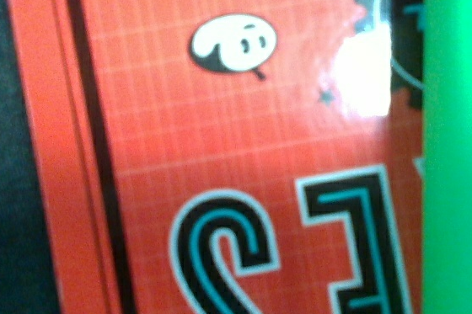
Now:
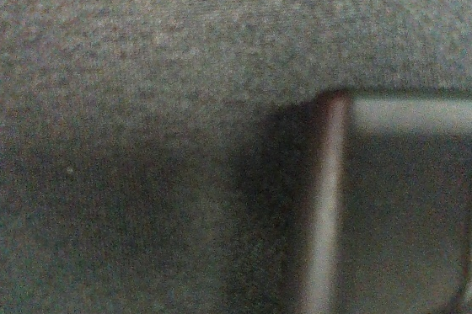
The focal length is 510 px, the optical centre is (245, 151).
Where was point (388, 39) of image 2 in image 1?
out of view
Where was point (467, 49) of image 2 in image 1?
out of view
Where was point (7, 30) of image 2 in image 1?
out of view
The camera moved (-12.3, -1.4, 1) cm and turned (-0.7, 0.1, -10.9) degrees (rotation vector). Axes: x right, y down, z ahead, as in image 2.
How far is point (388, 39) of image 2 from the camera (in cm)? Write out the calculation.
In image 1: out of view, so can't triangulate
Depth ≈ 6.6 cm
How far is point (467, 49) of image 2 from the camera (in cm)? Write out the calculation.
In image 1: out of view, so can't triangulate
Depth ≈ 6.6 cm
